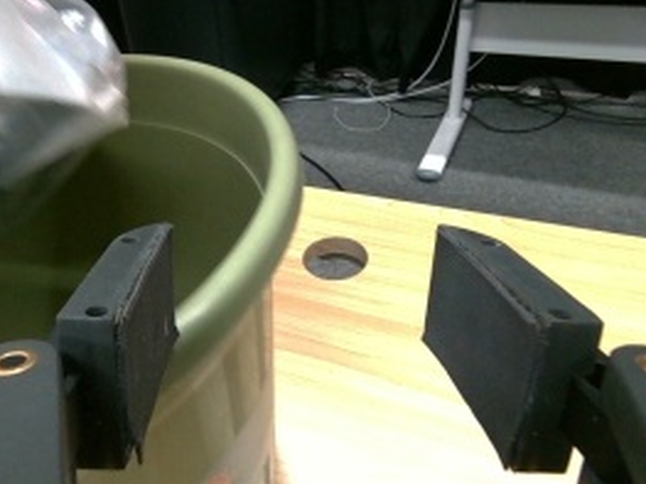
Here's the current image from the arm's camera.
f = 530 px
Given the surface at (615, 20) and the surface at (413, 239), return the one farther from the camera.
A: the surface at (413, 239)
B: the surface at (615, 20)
B
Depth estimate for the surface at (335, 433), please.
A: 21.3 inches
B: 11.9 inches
B
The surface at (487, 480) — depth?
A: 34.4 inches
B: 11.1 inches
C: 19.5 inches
B
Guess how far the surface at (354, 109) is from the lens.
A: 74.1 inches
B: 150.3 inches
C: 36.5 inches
A
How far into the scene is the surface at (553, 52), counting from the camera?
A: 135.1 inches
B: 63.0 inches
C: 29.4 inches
B
